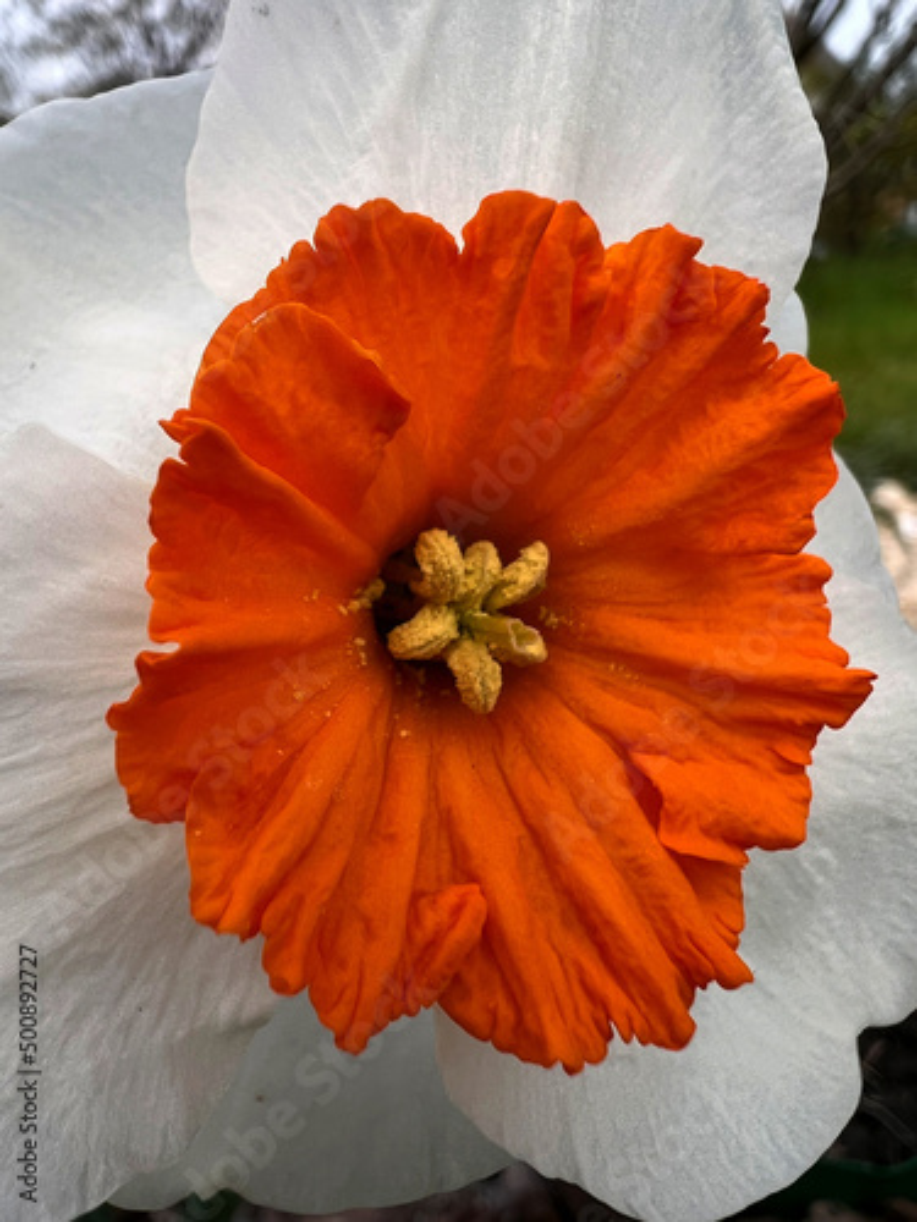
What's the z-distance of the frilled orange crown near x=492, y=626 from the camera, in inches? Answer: around 4.5 in
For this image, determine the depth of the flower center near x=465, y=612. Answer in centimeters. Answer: around 11.6 cm
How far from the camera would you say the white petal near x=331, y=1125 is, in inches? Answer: around 5.0 in
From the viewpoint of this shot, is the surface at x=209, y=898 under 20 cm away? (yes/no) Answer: yes
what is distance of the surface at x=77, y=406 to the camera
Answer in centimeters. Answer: around 11.3 cm
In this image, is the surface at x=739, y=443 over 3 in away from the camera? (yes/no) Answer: yes
